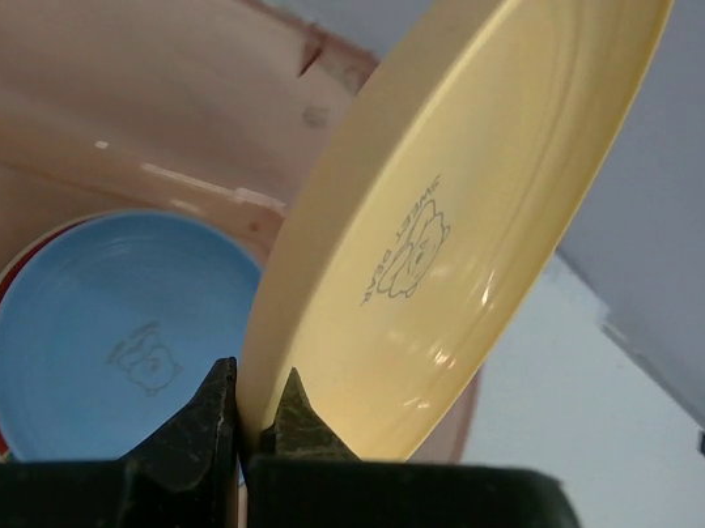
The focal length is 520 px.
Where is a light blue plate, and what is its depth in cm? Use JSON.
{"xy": [115, 320], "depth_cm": 33.9}
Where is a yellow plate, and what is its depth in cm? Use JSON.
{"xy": [438, 201], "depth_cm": 17.9}
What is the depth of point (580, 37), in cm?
17.1
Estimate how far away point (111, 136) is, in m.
0.389
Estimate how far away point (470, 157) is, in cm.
18.0
